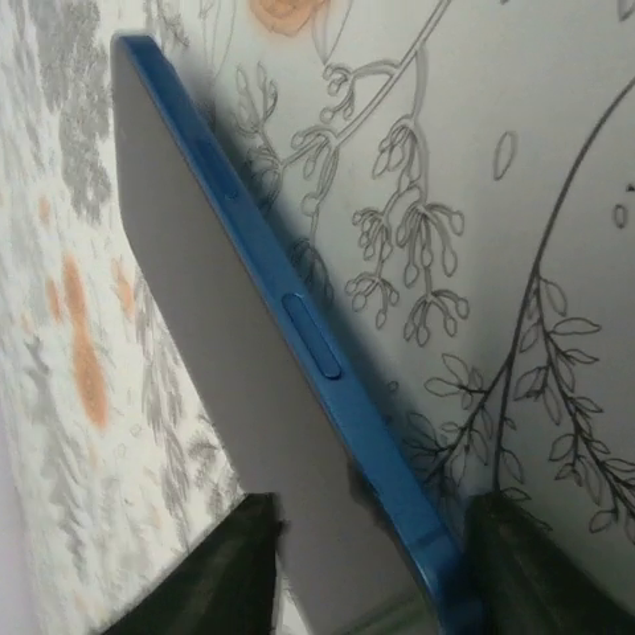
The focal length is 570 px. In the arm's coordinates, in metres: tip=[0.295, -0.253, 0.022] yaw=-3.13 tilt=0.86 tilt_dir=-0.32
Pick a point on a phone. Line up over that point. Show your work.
Phone: pixel (314, 450)
Going straight down, the gripper lands at: (375, 523)
Offset right in the picture ~ -0.018 m
Offset up in the picture ~ 0.007 m
Picture right, in the arm's axes = (cos(yaw), sin(yaw)) = (cos(-3.13), sin(-3.13)) = (-1.000, -0.012)
Picture up, in the arm's axes = (-sin(yaw), cos(yaw)) = (0.012, -1.000)
Move = offset right * picture right + offset up * picture up = -0.018 * (-1.000, -0.012) + 0.007 * (0.012, -1.000) = (0.018, -0.007) m
Target = tip + move = (0.295, -0.253) + (0.018, -0.007) = (0.313, -0.260) m
Length of the move = sqrt(0.018**2 + (-0.007)**2) = 0.019 m
Lined up before the move (within 0.02 m)? 0.019 < 0.02, so yes
